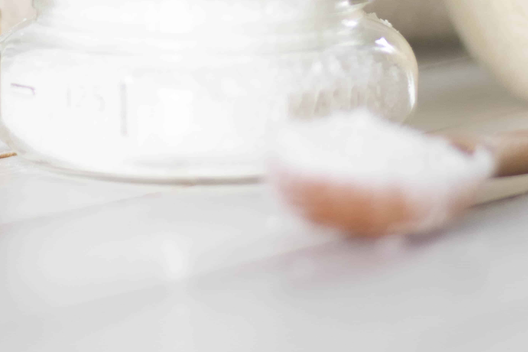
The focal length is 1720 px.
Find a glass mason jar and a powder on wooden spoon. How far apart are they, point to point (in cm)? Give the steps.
Glass mason jar: pixel (187, 64), depth ≈ 35.2 cm
Powder on wooden spoon: pixel (373, 173), depth ≈ 30.4 cm
Offset in the image plane ≈ 3.7 cm
Depth offset = 35.2 - 30.4 = 4.8 cm
Total distance = sqrt(offset in the image plane^2 + depth offset^2) = sqrt(3.7^2 + 4.8^2) = 6.1 cm
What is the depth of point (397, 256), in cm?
31.2
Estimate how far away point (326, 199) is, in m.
0.308
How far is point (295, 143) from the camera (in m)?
0.313
